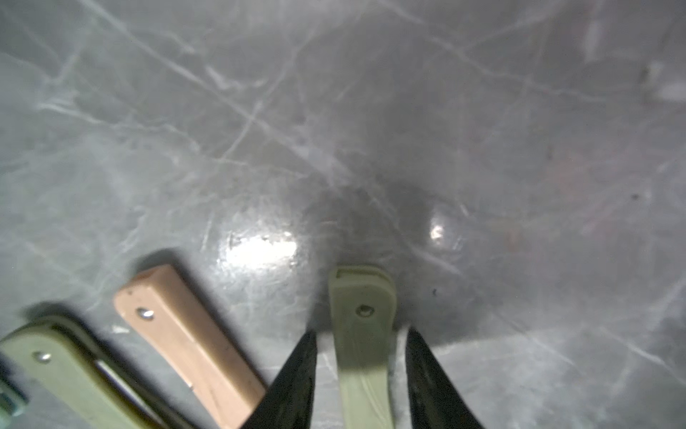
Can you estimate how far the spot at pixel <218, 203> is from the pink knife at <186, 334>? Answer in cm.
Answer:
5
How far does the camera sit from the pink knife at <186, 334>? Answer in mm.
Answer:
83
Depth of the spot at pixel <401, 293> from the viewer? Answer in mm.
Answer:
85
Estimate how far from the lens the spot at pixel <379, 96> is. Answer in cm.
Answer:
6
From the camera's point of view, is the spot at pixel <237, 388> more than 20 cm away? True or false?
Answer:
false
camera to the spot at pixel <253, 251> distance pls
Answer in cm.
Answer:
8
